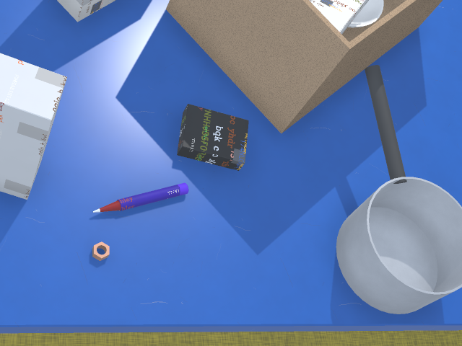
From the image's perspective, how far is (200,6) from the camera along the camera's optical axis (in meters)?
1.16

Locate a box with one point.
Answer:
[213, 138]

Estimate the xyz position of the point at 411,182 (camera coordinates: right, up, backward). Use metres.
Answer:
(0.251, -0.014, -1.116)

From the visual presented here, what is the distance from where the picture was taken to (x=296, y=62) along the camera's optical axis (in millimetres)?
1080

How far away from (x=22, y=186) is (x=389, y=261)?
20.51 inches

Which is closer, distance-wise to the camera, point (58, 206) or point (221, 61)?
point (58, 206)

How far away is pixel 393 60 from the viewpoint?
1.33 meters

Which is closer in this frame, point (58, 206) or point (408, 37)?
point (58, 206)

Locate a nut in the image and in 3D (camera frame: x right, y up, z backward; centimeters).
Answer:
(100, 256), at (-16.1, -10.3, -99.0)

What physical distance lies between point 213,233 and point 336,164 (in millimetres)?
237

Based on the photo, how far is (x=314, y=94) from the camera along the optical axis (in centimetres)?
110.3

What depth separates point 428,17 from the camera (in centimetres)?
141.0

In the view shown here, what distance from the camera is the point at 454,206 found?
44.09 inches

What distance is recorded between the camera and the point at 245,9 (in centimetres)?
109.4

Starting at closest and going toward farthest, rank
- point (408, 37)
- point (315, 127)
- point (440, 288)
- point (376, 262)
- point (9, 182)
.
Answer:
point (9, 182) < point (376, 262) < point (440, 288) < point (315, 127) < point (408, 37)

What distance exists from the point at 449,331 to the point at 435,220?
0.96 meters

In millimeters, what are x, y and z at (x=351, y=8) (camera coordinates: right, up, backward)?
(186, 253, -1228)

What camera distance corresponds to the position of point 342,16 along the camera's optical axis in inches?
47.69

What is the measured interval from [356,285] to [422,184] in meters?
0.17
